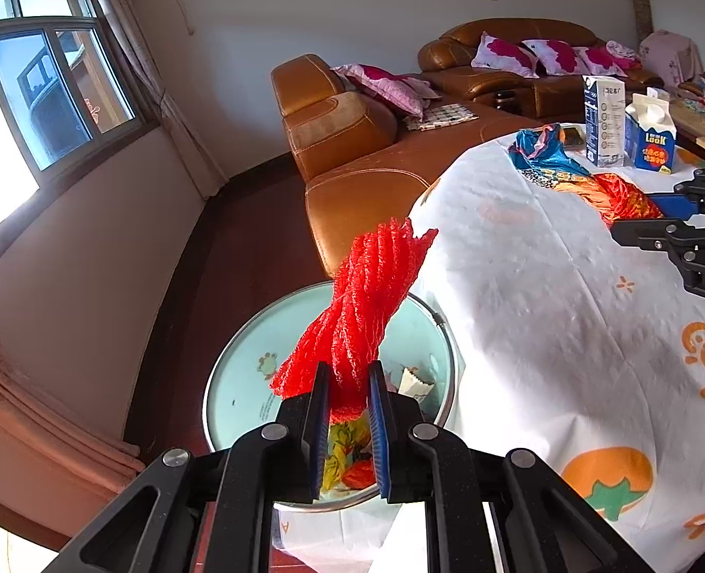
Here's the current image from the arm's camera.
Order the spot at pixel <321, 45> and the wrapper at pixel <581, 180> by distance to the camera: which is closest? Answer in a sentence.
Between the spot at pixel <321, 45> and the wrapper at pixel <581, 180>, the one that comes first in depth is the wrapper at pixel <581, 180>.
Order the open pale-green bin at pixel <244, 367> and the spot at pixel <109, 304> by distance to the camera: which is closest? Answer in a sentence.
Between the open pale-green bin at pixel <244, 367> and the spot at pixel <109, 304>, the one that comes first in depth is the open pale-green bin at pixel <244, 367>.
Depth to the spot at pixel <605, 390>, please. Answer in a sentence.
The spot at pixel <605, 390> lies at roughly 13.9 cm from the camera.
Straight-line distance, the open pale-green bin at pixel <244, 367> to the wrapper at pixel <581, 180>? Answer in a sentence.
A straight line from the open pale-green bin at pixel <244, 367> to the wrapper at pixel <581, 180> would be 33.5 cm long.
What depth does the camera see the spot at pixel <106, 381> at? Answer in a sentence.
From the lens, the spot at pixel <106, 381> is about 88.7 cm away.
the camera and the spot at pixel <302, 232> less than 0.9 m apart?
No.
